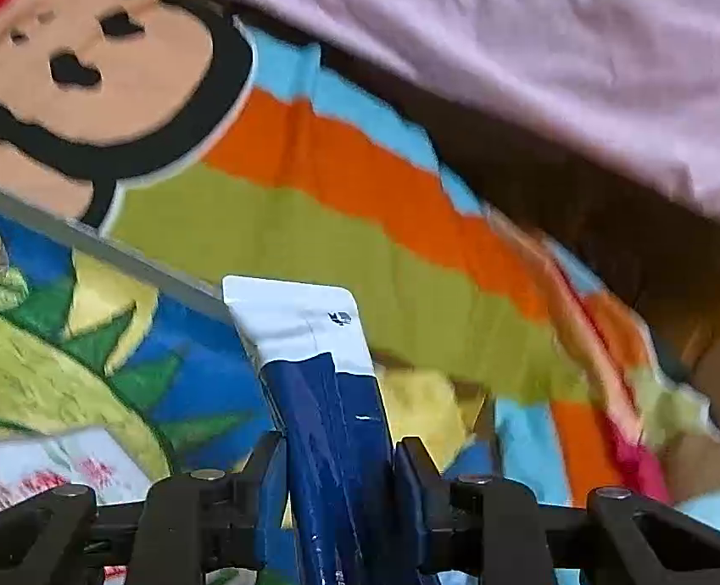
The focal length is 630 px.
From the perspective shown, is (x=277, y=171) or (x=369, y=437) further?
(x=277, y=171)

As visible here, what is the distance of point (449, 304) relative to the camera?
40.5 cm

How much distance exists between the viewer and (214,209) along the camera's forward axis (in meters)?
0.377

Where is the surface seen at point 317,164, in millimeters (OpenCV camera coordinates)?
(-28, -85, 417)

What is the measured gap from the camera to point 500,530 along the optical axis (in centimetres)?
8.1

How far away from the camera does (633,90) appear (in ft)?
1.547

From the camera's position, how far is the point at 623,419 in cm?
37.7

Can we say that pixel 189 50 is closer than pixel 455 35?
Yes

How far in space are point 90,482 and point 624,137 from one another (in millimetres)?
459

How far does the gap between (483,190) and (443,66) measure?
0.482 ft

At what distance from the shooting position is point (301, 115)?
0.436 meters

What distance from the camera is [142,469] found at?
0.242m

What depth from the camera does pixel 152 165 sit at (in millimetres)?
378

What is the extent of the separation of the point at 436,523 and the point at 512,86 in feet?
1.493

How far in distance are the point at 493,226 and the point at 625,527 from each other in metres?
0.441

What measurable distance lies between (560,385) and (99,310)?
0.291m

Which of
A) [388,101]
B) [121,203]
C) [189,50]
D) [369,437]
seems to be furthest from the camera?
[388,101]

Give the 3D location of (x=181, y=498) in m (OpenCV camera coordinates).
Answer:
(-0.026, 0.031, 0.088)

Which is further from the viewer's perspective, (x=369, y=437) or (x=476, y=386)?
(x=476, y=386)

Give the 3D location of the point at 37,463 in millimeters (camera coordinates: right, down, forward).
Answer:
(-121, 64, 210)

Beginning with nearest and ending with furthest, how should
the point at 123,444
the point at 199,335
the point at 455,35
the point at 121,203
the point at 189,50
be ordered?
1. the point at 123,444
2. the point at 199,335
3. the point at 121,203
4. the point at 189,50
5. the point at 455,35

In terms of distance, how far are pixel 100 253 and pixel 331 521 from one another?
0.248 m

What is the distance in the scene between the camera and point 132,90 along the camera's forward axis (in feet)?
1.324
